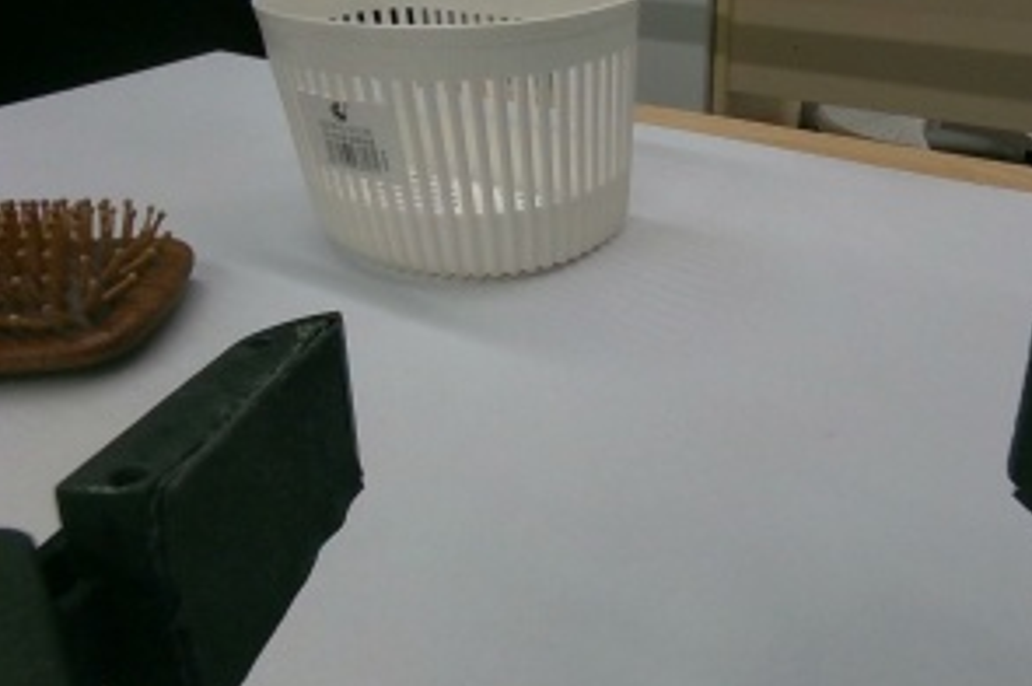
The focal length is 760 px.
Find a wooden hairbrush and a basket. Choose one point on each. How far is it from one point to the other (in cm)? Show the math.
Wooden hairbrush: pixel (29, 288), depth ≈ 24.8 cm
Basket: pixel (453, 68), depth ≈ 25.6 cm
Difference across the image ≈ 15.7 cm
Depth difference = 25.6 − 24.8 = 0.8 cm
Total distance = √(difference across the image² + depth difference²) = √(15.7² + 0.8²) = 15.7 cm
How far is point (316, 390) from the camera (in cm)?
8.6
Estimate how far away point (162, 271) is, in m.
0.282
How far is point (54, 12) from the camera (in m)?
1.258
